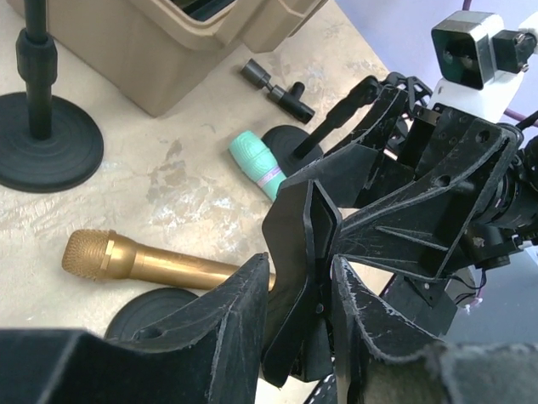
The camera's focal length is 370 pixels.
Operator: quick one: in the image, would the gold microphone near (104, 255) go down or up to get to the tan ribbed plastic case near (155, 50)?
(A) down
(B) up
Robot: B
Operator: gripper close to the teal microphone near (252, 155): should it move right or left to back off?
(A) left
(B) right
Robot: B
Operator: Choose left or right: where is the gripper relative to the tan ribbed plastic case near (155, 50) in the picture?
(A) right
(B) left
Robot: A
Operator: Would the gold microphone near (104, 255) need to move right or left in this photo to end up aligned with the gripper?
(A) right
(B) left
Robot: A
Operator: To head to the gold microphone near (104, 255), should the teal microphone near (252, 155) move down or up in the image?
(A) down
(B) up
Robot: A
